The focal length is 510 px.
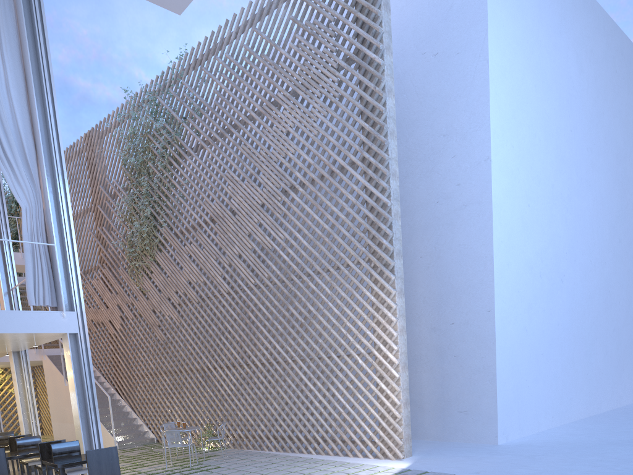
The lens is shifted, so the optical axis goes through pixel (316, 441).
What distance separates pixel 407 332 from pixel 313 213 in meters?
1.52

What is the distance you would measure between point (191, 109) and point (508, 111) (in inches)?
124

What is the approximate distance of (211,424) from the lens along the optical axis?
5.91 meters

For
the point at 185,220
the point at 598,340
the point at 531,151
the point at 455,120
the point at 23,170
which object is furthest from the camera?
the point at 598,340

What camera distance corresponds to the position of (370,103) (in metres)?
4.00

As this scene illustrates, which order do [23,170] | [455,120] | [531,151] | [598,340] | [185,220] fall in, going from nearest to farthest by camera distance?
[23,170] → [455,120] → [531,151] → [185,220] → [598,340]

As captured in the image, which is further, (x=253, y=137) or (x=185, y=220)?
(x=185, y=220)

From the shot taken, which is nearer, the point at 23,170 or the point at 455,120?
the point at 23,170

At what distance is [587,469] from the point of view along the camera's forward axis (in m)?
3.47

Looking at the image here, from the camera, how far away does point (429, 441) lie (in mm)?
5198

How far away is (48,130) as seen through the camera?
3.84 meters

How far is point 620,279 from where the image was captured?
665 cm

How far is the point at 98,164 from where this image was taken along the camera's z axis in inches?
266

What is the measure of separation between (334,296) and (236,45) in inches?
106

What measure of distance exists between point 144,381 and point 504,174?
4765 millimetres

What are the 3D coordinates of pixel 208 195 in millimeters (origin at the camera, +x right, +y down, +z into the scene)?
(-1145, -2620, 5398)

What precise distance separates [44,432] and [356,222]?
6.82 m

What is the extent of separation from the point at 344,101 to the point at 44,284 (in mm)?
3685

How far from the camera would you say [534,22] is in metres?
4.72

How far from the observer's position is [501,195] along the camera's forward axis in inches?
176

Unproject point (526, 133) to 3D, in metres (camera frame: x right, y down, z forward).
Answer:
(1.95, -2.86, 4.73)

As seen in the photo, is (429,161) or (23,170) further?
(429,161)

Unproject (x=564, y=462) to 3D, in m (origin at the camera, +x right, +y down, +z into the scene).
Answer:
(1.81, 0.15, 3.72)
